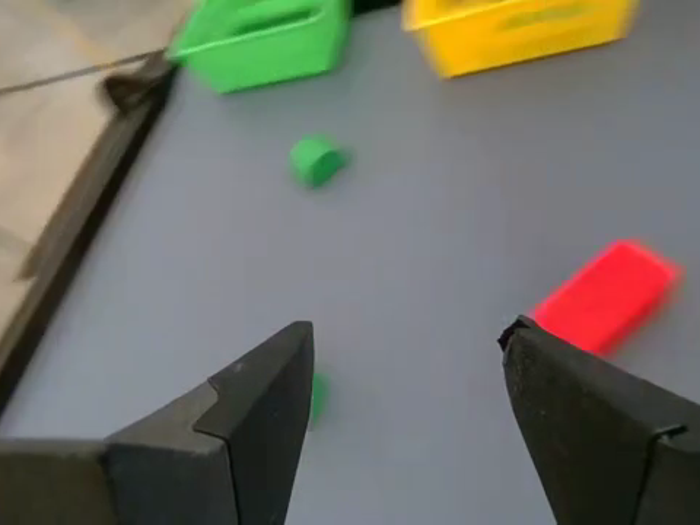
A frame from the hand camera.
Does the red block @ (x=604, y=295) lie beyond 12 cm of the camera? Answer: yes
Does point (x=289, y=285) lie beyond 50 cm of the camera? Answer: no
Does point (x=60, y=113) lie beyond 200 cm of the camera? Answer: yes
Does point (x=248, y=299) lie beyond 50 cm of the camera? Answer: no
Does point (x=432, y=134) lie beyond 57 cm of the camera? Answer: no
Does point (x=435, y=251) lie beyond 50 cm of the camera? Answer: no
